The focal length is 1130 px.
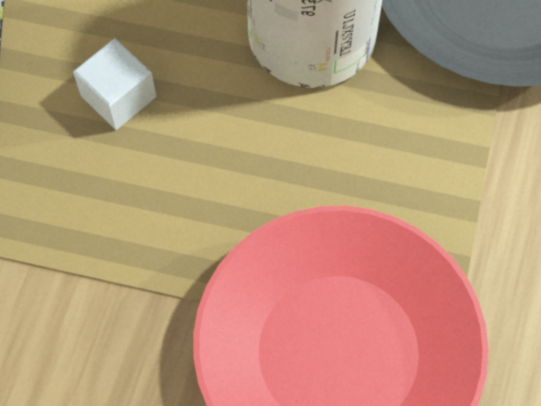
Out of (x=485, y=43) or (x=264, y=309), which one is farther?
(x=485, y=43)

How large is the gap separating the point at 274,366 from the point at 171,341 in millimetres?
57

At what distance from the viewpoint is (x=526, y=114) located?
644 millimetres

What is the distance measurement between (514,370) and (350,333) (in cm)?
8.7

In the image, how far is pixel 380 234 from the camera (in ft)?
1.947

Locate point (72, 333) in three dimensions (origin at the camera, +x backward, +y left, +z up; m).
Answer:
(-0.593, 0.105, -0.069)

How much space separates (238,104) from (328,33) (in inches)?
3.17

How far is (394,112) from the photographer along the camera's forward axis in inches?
25.29

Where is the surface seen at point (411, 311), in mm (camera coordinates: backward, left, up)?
(-590, -74, -57)

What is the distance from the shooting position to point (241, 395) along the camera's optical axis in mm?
566

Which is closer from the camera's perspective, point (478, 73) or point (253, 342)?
point (253, 342)

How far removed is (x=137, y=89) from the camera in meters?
0.621

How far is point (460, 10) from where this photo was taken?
2.180 ft

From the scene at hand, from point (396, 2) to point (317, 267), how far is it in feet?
0.546

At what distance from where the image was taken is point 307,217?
1.945 feet

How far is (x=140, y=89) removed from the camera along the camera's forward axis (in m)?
0.623
